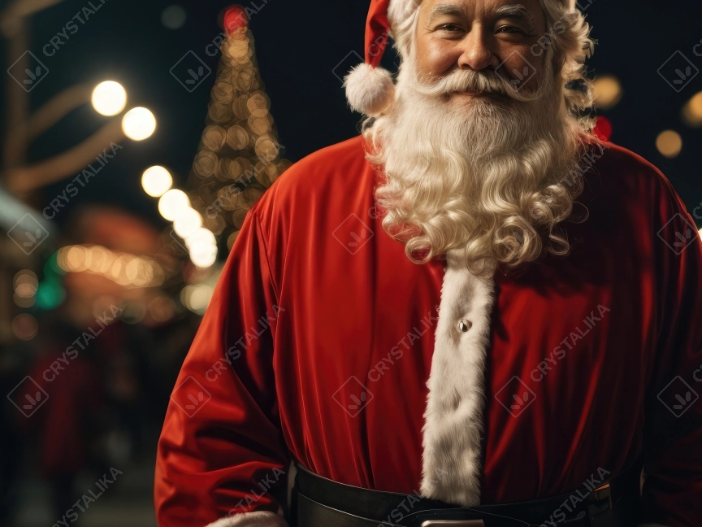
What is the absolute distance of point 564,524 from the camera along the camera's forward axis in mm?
2705

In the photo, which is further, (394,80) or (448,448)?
(394,80)

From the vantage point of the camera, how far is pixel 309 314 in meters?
2.91

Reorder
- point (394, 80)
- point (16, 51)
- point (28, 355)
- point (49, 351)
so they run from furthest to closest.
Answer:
1. point (16, 51)
2. point (28, 355)
3. point (49, 351)
4. point (394, 80)

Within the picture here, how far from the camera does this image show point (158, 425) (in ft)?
60.2

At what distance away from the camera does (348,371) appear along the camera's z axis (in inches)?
112

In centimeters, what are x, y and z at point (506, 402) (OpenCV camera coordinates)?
(33, 29, 276)

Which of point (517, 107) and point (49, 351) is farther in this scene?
point (49, 351)

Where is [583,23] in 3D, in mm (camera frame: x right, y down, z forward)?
(584, -601, 3272)

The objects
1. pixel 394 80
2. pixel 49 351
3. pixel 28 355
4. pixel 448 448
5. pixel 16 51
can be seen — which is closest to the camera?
pixel 448 448

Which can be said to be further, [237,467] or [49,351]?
[49,351]

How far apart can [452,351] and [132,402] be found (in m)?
17.9

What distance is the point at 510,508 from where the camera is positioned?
2.70 metres

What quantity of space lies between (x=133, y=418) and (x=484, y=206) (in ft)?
59.7

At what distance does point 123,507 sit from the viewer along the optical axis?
15210 mm

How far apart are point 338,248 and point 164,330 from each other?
1923cm

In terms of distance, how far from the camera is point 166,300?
43659mm

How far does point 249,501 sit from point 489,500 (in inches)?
20.9

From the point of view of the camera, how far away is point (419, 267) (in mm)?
2922

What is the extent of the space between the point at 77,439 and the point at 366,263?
10168mm

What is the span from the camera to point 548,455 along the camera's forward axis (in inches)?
108

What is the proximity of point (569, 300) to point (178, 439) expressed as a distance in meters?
0.91

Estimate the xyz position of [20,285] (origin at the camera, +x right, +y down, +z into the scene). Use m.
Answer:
(-7.43, 0.48, 30.29)
